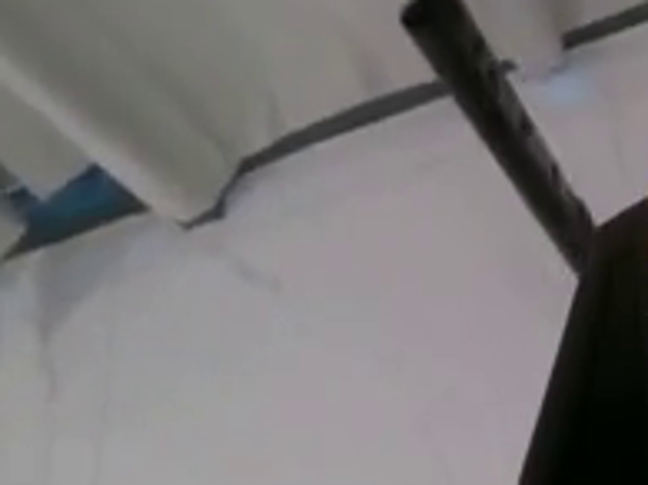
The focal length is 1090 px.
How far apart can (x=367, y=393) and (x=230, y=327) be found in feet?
0.864

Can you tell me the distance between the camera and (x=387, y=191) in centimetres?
157.1

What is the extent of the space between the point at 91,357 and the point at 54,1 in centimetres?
51.7

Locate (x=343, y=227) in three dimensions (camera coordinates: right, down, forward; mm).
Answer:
(36, -20, 1578)

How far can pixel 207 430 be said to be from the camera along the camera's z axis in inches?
59.53

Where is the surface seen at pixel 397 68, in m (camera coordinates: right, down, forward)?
(0.112, -0.253, 1.598)

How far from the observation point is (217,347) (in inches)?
62.06

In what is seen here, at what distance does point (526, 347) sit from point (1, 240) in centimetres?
88.5

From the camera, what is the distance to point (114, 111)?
5.151ft

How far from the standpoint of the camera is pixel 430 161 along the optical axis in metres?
1.558

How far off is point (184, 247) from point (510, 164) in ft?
3.604

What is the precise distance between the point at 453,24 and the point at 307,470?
90.4 centimetres

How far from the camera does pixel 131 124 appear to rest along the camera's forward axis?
5.207ft

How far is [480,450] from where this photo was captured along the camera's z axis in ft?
4.204

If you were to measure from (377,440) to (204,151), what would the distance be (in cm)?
54.0

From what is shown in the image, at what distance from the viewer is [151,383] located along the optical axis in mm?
1604

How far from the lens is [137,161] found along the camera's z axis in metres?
1.609

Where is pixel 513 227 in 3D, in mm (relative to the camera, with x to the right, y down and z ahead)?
(253, -20, 1426)
